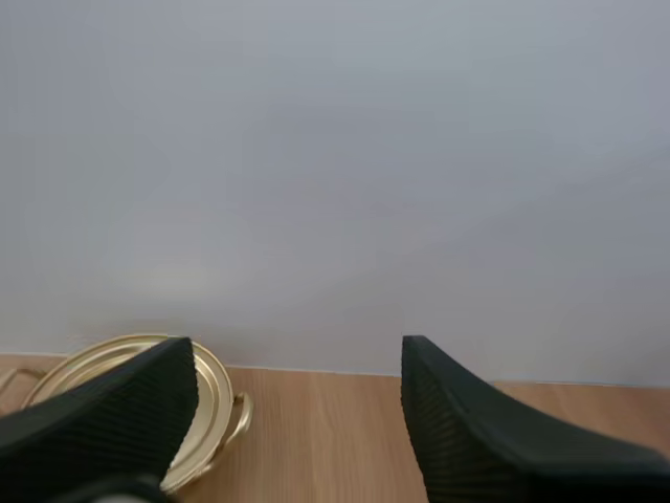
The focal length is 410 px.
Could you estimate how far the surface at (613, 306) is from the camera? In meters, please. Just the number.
0.509

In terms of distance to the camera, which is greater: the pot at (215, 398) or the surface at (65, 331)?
surface at (65, 331)

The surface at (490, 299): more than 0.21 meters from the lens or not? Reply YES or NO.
YES

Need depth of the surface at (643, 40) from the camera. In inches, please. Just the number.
13.1

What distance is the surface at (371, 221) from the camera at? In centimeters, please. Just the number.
40.2

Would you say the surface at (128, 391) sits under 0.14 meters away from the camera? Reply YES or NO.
YES

